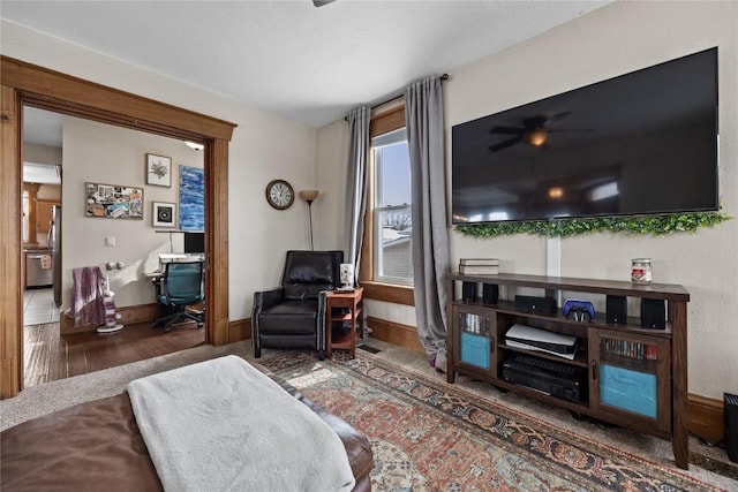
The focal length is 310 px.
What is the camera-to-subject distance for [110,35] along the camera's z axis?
233 centimetres

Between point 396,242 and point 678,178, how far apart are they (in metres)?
2.27

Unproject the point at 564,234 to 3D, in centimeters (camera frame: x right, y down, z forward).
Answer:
(141, -8, 220)

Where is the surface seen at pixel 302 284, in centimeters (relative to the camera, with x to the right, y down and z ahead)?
(-77, 44, 353)

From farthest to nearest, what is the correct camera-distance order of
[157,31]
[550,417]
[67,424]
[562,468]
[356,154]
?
[356,154], [157,31], [550,417], [562,468], [67,424]

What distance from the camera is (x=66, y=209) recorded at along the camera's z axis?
3.67 metres

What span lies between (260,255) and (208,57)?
2.01 meters

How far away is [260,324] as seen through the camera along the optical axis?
2830 millimetres

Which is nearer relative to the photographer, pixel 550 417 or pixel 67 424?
pixel 67 424

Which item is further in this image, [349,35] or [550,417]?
[349,35]

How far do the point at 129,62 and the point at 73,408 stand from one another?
2.93 metres

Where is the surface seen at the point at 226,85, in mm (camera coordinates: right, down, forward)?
(-1440, -1621, 3086)

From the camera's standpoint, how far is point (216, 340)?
3.23 meters

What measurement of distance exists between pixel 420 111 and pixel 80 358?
398 centimetres

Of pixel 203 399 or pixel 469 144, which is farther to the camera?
pixel 469 144

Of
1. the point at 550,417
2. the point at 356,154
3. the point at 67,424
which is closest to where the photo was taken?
the point at 67,424

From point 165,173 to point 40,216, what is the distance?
18.7ft

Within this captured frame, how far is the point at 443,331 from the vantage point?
2.73 m

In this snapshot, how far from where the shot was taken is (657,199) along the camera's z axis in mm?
1758

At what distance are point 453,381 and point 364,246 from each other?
177cm

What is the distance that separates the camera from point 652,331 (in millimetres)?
1566

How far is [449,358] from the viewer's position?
7.77 ft

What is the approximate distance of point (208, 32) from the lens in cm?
229
